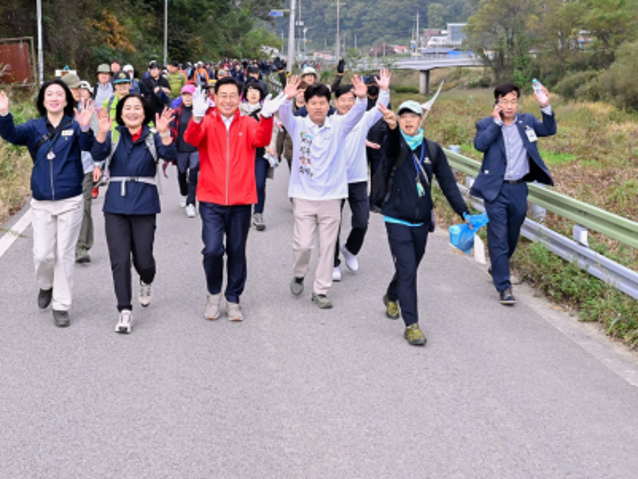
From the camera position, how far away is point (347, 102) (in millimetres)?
8572

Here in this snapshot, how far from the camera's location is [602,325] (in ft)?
23.7

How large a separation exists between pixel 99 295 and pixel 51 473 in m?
3.61

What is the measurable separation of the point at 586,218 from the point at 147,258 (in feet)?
12.3

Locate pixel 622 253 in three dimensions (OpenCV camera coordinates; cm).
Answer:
(277, 12, 868)

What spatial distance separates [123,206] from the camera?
6.49 m

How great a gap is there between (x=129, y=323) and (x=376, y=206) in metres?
2.08

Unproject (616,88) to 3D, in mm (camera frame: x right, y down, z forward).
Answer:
(14041, -7201, 44505)

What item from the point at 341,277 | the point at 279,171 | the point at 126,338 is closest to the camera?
the point at 126,338

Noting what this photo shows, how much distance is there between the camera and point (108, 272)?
8381 mm

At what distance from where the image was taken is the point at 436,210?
485 inches

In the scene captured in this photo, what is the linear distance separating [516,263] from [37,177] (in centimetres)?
474

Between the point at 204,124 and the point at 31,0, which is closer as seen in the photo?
the point at 204,124

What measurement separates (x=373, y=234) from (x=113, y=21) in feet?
114

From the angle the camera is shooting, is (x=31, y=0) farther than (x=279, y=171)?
Yes

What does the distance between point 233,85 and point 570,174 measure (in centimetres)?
1066

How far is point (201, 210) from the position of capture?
6.87 metres

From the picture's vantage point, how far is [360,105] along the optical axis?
744 cm

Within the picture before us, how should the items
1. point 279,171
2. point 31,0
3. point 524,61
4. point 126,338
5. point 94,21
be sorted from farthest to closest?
point 524,61 → point 94,21 → point 31,0 → point 279,171 → point 126,338

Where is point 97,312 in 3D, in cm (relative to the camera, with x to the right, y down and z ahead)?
(-172, 57, 700)

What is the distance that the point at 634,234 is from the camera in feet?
23.5

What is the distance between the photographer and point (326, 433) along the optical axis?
473 centimetres

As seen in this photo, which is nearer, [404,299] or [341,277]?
[404,299]
